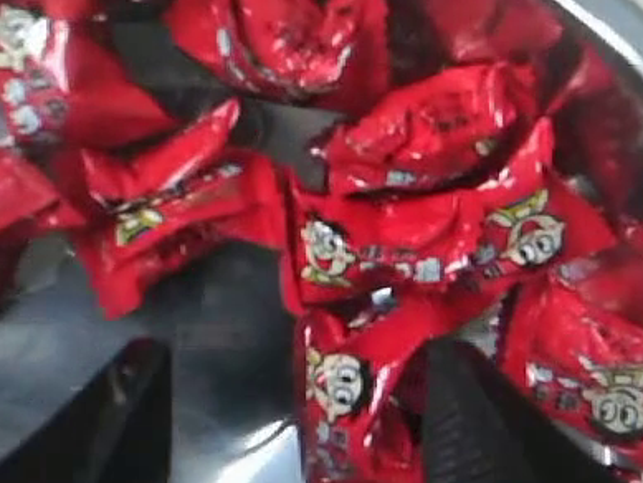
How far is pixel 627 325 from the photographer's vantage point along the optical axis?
5.94 inches

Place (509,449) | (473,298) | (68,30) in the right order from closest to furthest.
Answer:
(509,449) → (68,30) → (473,298)

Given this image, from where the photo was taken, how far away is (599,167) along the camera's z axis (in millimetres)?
150

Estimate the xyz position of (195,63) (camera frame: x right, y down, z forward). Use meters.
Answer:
(-0.023, -0.033, 0.148)

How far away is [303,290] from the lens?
14.7 cm

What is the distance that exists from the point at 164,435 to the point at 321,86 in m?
0.060

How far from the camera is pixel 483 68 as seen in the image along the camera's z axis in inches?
5.47

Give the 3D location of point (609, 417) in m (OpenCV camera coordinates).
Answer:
(0.051, 0.031, 0.148)

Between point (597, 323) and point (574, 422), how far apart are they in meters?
0.018

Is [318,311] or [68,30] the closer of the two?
[68,30]

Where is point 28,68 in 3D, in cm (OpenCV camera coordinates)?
(-4.7, -2.8, 12.9)

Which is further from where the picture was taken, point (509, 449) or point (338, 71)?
point (338, 71)

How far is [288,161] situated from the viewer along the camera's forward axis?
154 mm

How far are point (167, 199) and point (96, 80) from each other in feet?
0.074

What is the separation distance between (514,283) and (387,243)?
2.8 cm

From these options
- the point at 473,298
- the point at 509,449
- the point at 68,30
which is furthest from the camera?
the point at 473,298

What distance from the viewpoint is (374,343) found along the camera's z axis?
0.462ft

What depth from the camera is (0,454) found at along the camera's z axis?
153 millimetres

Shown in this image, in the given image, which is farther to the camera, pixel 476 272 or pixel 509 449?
pixel 476 272

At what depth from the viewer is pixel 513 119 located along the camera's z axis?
0.138 meters

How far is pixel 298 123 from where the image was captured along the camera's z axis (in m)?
0.157

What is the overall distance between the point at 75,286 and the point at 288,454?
52 millimetres
